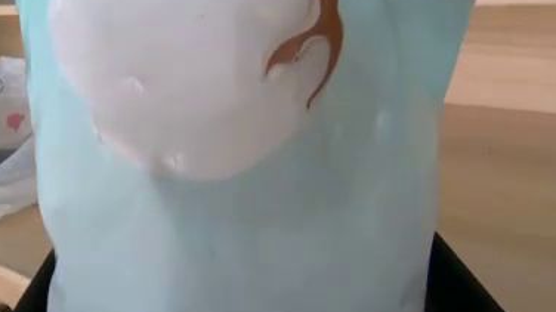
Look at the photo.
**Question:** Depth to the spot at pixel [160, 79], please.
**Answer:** approx. 6.0 centimetres

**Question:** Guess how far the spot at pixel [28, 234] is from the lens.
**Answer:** approx. 49.6 centimetres

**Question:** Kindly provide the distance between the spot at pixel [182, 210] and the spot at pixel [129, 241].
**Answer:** approx. 0.9 centimetres

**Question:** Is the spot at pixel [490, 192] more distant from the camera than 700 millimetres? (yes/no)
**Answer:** no

